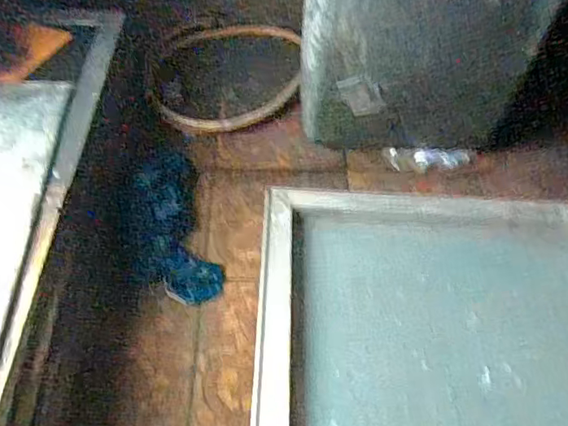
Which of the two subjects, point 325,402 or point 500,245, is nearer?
point 325,402

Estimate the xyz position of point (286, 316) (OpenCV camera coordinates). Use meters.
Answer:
(0.003, 0.114, 0.596)

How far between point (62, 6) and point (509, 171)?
0.712 meters

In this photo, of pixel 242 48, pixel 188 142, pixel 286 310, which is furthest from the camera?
pixel 242 48

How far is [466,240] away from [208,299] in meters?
0.354

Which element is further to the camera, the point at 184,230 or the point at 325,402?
the point at 184,230

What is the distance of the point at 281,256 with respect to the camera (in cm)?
66.5

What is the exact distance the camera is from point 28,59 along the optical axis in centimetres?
74.4

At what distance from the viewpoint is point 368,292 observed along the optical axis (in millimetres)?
660

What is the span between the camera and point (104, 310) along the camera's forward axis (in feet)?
1.994

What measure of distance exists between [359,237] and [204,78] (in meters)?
0.437

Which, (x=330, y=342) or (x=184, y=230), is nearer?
(x=330, y=342)

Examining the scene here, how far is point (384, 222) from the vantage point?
74.6 centimetres

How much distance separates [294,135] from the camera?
2.877 feet

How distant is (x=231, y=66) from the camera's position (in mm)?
996

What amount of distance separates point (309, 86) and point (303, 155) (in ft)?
0.390

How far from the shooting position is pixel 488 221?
75.3cm

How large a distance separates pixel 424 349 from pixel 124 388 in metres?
0.329

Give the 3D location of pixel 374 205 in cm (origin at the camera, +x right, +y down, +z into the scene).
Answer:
(12.9, -1.1, 76.7)

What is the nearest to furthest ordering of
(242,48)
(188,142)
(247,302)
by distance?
(247,302) < (188,142) < (242,48)

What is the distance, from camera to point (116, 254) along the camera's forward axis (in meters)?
0.660

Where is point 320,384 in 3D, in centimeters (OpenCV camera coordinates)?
(3.7, 17.7, 55.6)

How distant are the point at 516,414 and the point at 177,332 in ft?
1.226
